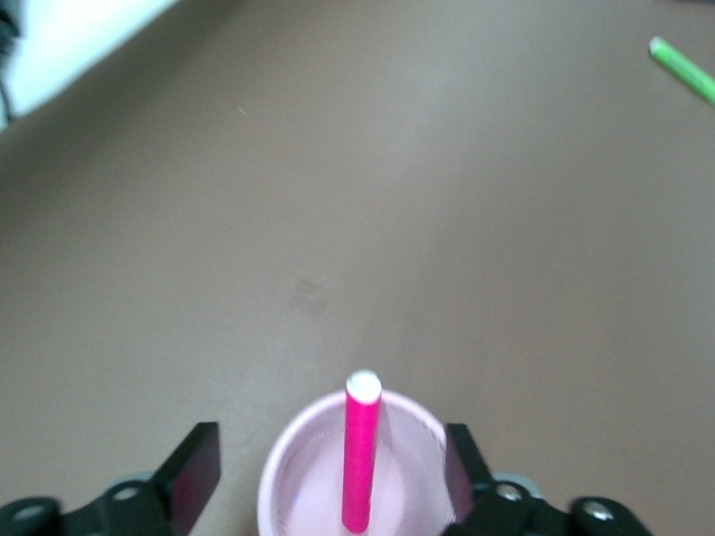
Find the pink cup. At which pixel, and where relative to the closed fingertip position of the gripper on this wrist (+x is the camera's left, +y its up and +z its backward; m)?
(274, 481), offset (0.030, -0.034, -0.034)

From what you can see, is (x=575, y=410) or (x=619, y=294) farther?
(x=619, y=294)

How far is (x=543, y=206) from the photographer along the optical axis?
0.366m

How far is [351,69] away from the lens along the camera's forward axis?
0.408m

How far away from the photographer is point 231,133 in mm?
353

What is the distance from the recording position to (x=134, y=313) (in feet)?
0.912

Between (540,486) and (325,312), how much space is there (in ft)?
0.569

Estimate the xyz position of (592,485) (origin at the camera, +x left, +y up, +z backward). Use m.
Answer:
(-0.145, -0.133, -0.269)

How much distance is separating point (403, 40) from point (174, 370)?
0.376 meters

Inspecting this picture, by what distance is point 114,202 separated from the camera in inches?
12.24

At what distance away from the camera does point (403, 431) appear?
23.2 centimetres

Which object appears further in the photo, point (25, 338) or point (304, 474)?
point (25, 338)

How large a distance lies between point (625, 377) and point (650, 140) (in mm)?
255

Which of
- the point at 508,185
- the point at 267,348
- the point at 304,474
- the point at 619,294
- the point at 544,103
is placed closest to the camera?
the point at 304,474

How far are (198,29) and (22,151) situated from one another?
0.621ft

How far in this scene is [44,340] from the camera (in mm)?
263

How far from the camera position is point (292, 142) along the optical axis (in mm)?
357

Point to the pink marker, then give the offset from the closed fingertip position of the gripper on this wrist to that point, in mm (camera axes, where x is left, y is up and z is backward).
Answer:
[360, 452], offset (-10, -14, -18)

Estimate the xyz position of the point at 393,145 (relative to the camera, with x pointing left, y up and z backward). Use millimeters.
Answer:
(-28, 109, -372)
